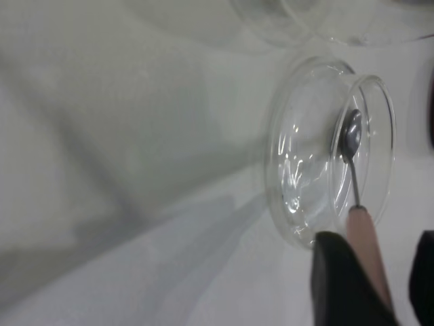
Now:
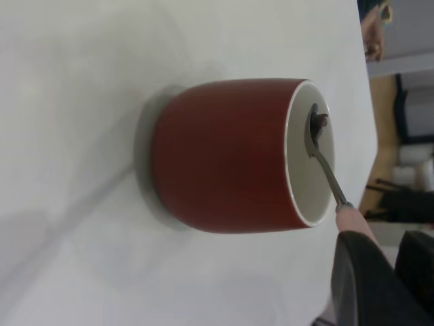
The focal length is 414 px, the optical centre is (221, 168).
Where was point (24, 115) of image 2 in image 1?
[403, 35]
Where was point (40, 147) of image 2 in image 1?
[402, 57]
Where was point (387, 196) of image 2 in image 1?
out of view
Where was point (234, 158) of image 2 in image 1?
out of view
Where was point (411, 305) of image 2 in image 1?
on the gripper
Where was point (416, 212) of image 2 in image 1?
out of view
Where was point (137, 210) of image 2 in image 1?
[417, 129]
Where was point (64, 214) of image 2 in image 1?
[400, 105]
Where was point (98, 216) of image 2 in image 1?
[407, 118]
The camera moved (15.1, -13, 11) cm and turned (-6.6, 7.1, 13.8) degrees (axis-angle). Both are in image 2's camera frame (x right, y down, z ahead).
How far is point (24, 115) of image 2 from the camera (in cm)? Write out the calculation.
Same point in image 1: (403, 35)
Lens distortion: small
Without the rotation = (403, 35) rotated by (6.6, -7.1, -13.8) degrees = (310, -47)
Shift in x = 310 − 24 = 286 px
Pixels from centre = 310 − 221 = 89 px
Depth = (focal length × move right − pixels from centre × move ahead) ÷ shift = (414 × 15.1 − 89 × 11) ÷ 286 = (6251.4 − 979) ÷ 286 = 5272.4 ÷ 286 = 18.4 cm
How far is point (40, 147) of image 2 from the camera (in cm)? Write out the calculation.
Same point in image 1: (402, 57)
Lens distortion: small
Without the rotation = (402, 57) rotated by (6.6, -7.1, -13.8) degrees = (314, -24)
Shift in x = 314 − 40 = 274 px
Pixels from centre = 314 − 221 = 93 px
Depth = (focal length × move right − pixels from centre × move ahead) ÷ shift = (414 × 15.1 − 93 × 11) ÷ 274 = (6251.4 − 1023) ÷ 274 = 5228.4 ÷ 274 = 19.1 cm
